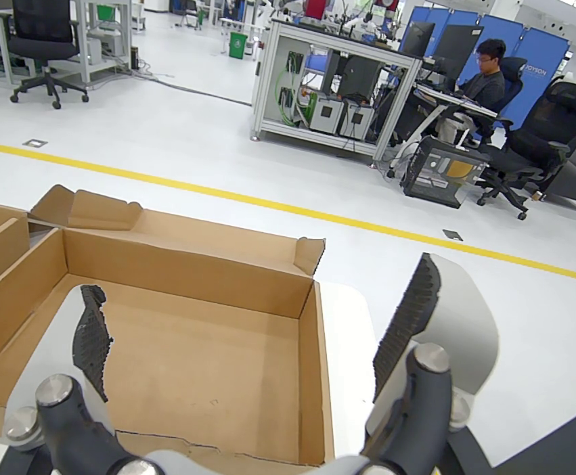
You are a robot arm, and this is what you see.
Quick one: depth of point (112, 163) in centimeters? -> Maybe 201 cm.
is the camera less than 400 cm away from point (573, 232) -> yes
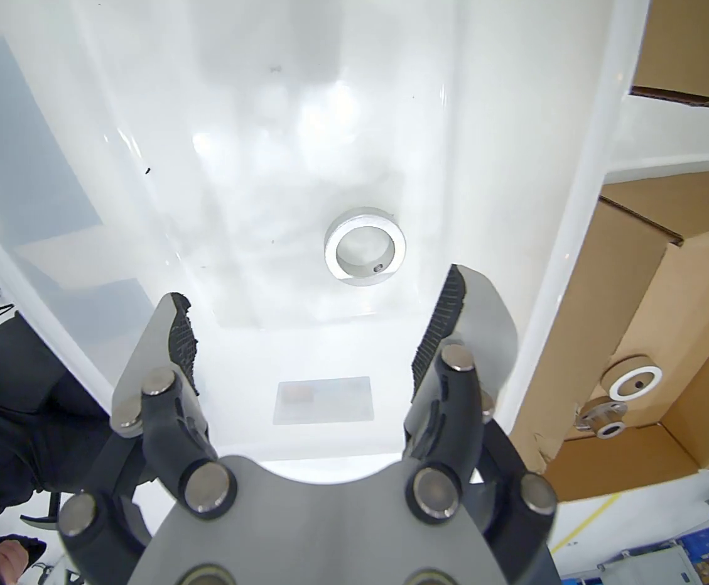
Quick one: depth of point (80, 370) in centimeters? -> Maybe 12 cm.
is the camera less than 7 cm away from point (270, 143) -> no
